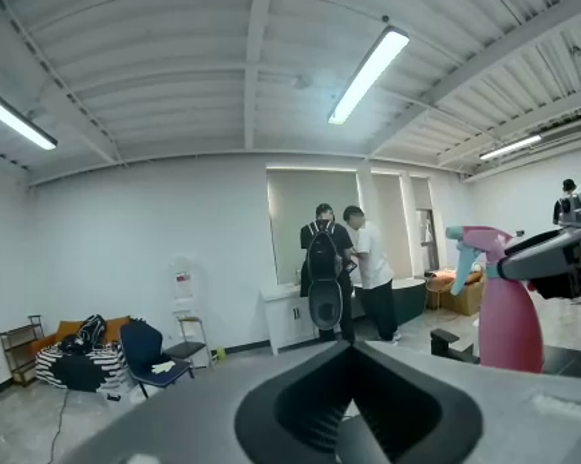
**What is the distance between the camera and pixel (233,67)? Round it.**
1.4 meters, roughly.

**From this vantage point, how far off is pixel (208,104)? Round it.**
I'd say 2.0 meters.

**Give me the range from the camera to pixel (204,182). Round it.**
Approximately 2.7 meters.

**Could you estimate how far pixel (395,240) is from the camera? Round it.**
The camera is 3.2 meters from pixel (395,240).

